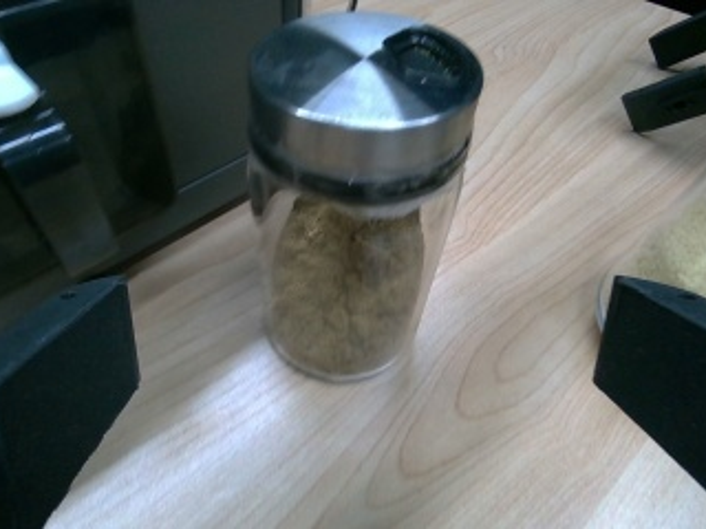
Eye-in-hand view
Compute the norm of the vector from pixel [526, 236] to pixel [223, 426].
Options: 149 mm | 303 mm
149 mm
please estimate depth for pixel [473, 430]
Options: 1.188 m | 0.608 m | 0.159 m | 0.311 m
0.159 m
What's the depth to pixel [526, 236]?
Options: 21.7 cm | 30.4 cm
21.7 cm
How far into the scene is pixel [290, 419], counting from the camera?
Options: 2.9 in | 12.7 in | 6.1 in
6.1 in
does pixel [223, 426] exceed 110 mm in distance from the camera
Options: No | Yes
Yes
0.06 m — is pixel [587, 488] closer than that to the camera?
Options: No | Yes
No
